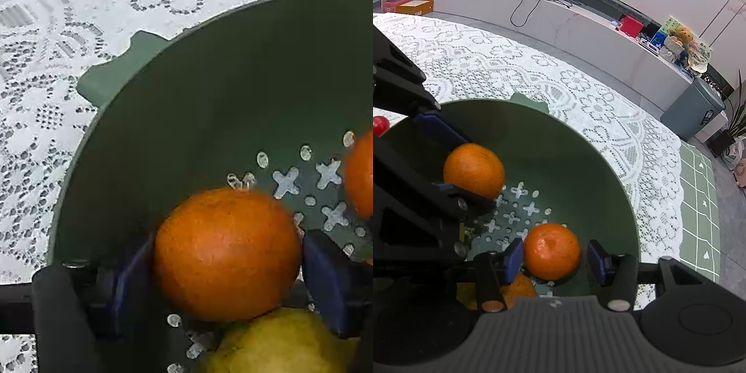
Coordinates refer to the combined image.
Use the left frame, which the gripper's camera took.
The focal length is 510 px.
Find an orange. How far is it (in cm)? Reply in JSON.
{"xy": [225, 251], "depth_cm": 13.4}
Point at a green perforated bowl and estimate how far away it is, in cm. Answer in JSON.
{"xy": [225, 74], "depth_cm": 18.4}
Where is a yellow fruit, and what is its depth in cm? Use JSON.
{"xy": [280, 347], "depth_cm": 13.3}
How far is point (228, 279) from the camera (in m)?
0.132
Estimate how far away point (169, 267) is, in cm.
13.9
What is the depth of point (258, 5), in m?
0.176
